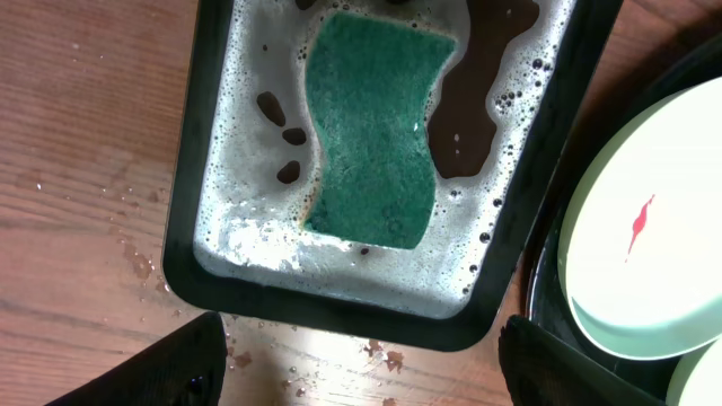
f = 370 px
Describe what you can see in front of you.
A black-rimmed tray of soapy water sits on a brown wooden surface, with a green sponge in the suds. To the right, pale dishes with a red mark visible on one of them rest in a dark container. Your two black gripper fingers show at the bottom, and drops of water are scattered on the wood.
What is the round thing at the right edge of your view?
A white bowl with a small red mark.
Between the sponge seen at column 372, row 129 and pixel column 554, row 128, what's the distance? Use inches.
4.0 inches
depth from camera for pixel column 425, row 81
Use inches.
8.1 inches
